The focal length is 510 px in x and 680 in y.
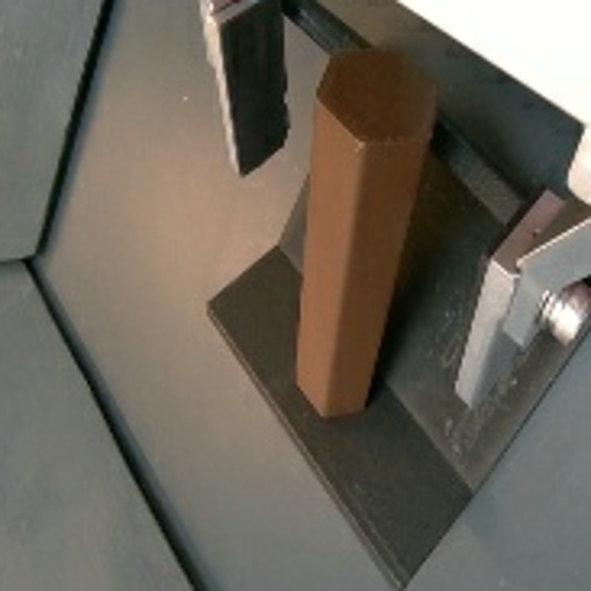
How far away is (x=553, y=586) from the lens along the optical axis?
0.564ft

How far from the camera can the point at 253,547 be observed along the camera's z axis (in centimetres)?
26.1

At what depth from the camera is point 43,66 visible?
32.4 centimetres

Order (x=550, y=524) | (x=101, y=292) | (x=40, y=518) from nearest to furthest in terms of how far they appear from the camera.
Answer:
(x=550, y=524) → (x=40, y=518) → (x=101, y=292)

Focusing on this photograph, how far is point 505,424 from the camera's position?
0.577 ft

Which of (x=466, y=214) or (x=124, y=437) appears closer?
(x=466, y=214)

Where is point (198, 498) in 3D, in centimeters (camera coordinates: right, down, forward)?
(-5.5, 8.7, 28.5)

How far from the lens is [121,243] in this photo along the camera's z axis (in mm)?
320

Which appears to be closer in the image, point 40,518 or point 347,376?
point 347,376

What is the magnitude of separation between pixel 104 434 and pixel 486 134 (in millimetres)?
257

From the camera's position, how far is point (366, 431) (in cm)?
19.6

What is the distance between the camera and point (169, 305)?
29.4cm

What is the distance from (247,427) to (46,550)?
0.442 feet

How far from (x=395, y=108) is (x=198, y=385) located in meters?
0.190

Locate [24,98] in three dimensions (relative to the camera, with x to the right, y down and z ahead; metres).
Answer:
(-0.168, -0.091, 0.331)

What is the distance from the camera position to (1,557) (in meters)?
0.293

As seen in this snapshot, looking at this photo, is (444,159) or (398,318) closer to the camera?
(444,159)

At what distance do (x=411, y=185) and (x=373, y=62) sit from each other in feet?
0.087

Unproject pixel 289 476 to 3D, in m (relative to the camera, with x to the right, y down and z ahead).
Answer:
(-0.003, 0.067, 0.245)

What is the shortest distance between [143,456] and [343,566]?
0.479 ft

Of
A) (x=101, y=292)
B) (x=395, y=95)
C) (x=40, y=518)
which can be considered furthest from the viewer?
(x=101, y=292)

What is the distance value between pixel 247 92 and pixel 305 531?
6.30 inches

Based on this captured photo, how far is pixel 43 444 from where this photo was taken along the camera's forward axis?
320mm
